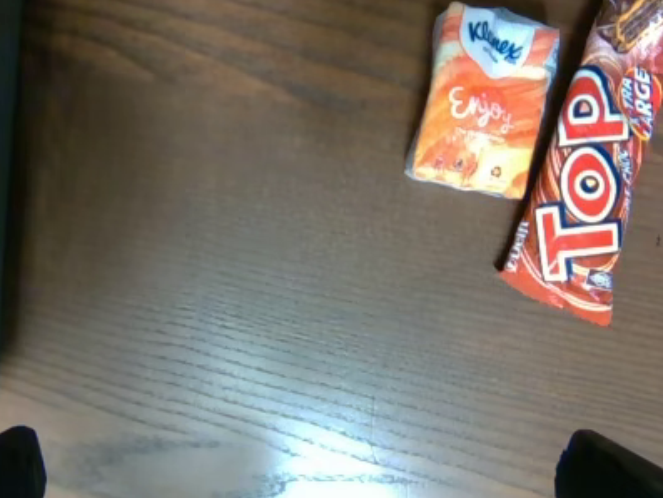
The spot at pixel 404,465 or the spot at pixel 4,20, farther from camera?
The spot at pixel 404,465

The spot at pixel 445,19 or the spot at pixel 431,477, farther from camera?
The spot at pixel 431,477

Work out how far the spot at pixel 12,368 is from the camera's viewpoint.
0.286m

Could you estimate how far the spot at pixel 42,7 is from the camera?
0.266m

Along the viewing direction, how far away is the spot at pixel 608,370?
0.278m

